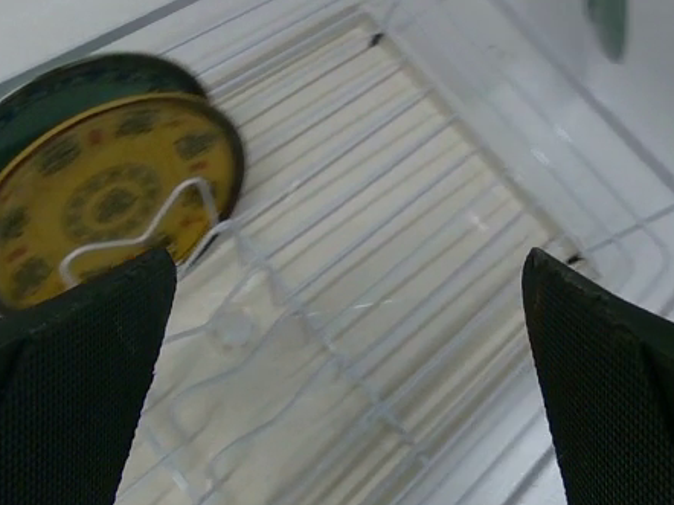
In order to be centred horizontally, the yellow plate at (95, 179) would have to be shifted to the right.
The way the yellow plate at (95, 179) must go, vertically in the frame, to land at the teal plate at (84, 86) is up.
To bring the teal plate at (84, 86) to the horizontal middle of the image, push it to the right.
